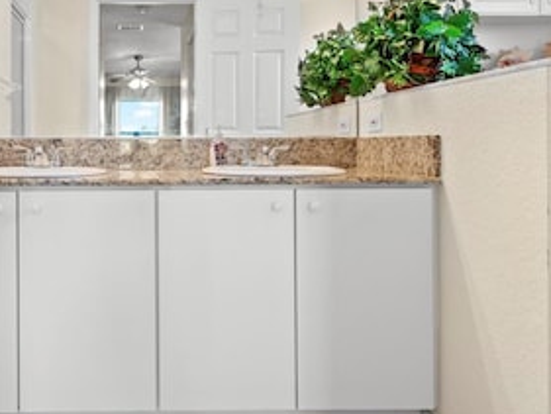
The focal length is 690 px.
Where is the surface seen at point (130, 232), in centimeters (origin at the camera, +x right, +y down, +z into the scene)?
(-44, 8, 206)

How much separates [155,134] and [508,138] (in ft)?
4.24

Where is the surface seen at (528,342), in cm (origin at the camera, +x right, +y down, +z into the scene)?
(56, 30, 176)

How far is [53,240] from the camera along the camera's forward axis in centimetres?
202

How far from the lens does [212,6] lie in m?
2.57

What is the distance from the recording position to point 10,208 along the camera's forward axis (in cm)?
198

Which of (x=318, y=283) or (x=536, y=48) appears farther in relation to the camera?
(x=536, y=48)

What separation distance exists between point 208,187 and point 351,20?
109cm

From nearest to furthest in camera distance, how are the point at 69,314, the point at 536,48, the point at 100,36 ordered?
the point at 69,314, the point at 100,36, the point at 536,48

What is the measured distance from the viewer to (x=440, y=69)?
7.38 feet

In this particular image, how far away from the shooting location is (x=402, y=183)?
218cm

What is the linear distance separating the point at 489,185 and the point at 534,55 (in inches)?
56.0

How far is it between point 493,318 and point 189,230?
2.75 ft

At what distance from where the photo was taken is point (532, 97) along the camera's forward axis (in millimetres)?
1659

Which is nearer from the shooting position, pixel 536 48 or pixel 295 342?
pixel 295 342

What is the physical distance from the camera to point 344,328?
2.21 meters

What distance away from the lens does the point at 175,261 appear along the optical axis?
82.4 inches

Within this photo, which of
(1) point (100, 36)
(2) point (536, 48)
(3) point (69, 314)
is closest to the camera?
(3) point (69, 314)

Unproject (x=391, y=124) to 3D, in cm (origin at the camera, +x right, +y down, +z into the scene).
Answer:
(38, -29, 248)

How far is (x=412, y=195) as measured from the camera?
2.20 metres

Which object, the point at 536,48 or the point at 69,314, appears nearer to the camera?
the point at 69,314

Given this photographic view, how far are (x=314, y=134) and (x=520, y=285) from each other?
1.15 m

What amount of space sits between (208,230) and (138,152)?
2.08ft
